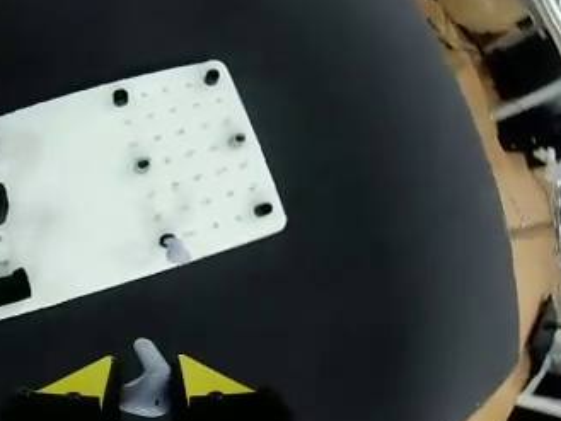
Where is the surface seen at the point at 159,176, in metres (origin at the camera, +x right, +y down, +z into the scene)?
(-0.091, -0.026, 0.262)

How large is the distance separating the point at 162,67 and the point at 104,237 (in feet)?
0.514

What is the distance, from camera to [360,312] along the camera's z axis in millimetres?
326

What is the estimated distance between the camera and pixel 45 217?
22.0 centimetres

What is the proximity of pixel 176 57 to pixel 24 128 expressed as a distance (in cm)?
14.6

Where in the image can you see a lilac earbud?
(144, 374)

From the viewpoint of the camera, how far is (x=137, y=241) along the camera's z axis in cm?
24.7

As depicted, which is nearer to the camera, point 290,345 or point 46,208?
point 46,208

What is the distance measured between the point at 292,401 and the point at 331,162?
215 millimetres

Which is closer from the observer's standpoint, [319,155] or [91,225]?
[91,225]

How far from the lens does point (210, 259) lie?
0.894ft

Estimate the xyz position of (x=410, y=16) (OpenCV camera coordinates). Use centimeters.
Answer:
(21.6, -27.9, 45.9)

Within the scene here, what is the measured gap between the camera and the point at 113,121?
253 mm

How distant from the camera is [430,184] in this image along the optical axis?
39.5cm

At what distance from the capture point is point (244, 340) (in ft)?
0.901

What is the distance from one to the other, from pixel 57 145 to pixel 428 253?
37.6cm

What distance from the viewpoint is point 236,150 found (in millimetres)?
292

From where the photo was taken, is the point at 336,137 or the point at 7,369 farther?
the point at 336,137
